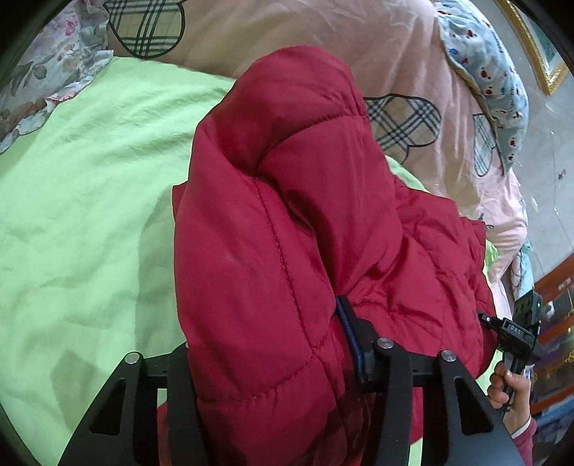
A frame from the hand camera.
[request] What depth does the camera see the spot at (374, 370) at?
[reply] Around 6.8cm.
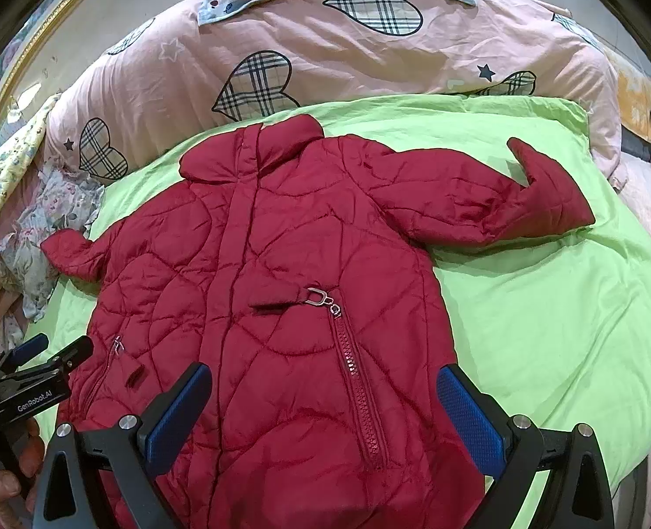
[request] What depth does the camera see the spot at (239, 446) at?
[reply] Around 16.2cm.
